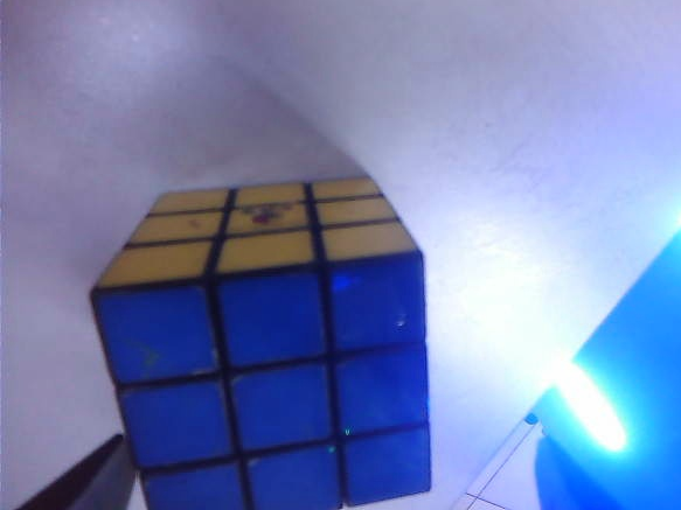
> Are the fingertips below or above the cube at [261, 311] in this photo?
Below
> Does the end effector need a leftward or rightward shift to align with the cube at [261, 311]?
Left
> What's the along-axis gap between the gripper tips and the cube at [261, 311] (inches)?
About 0.5 in
